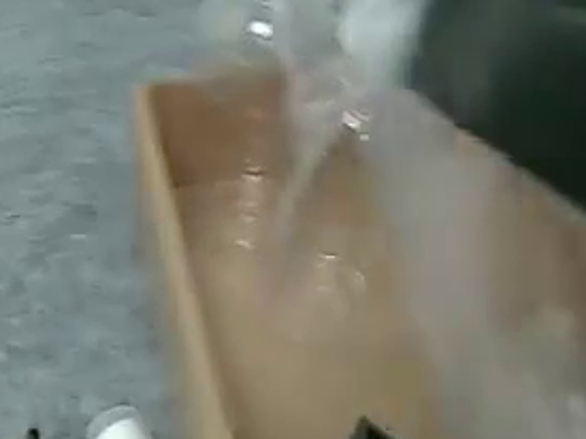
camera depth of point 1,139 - 0.380 m
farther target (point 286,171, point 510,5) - point 286,171
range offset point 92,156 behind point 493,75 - 0.280 m
